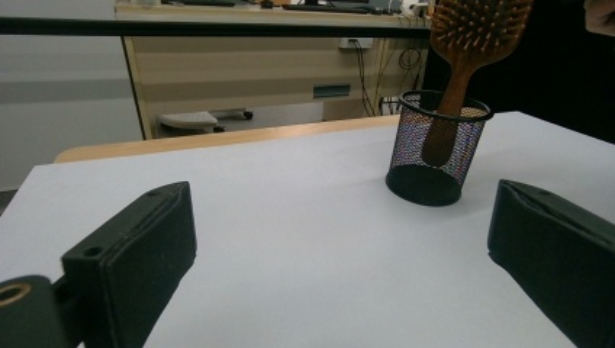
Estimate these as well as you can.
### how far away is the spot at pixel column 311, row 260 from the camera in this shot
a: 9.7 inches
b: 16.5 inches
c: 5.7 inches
a

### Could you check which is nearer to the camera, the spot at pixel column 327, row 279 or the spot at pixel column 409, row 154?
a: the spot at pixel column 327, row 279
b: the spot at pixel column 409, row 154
a

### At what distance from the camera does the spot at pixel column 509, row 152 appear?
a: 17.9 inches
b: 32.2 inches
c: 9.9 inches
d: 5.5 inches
a

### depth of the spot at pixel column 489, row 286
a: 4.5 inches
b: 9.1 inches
b

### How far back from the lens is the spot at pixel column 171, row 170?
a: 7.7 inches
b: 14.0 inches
b

